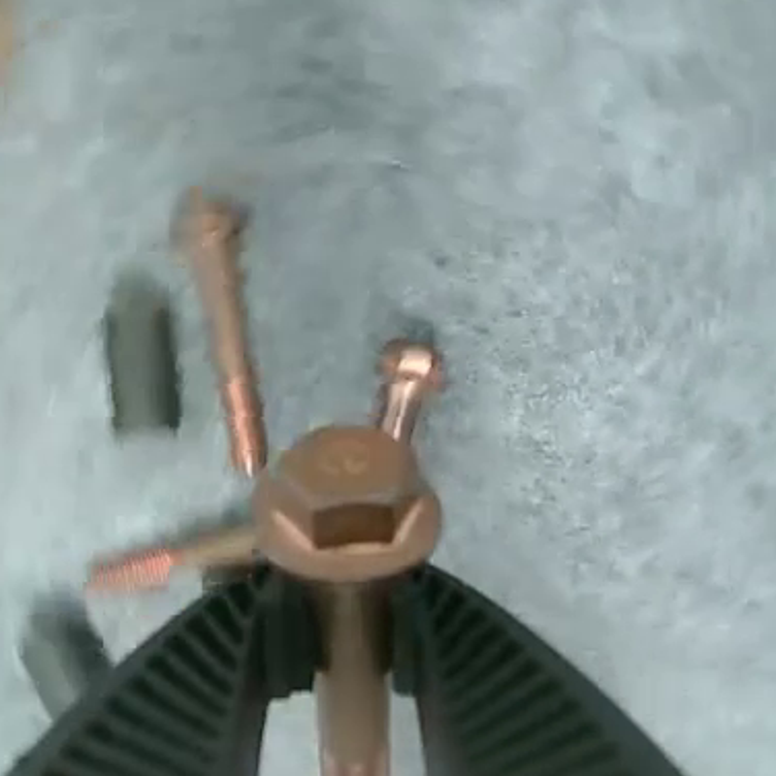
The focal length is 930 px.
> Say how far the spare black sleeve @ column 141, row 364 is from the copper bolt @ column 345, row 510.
~15.7cm
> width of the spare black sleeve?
~1.8cm
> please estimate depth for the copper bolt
~10.2cm
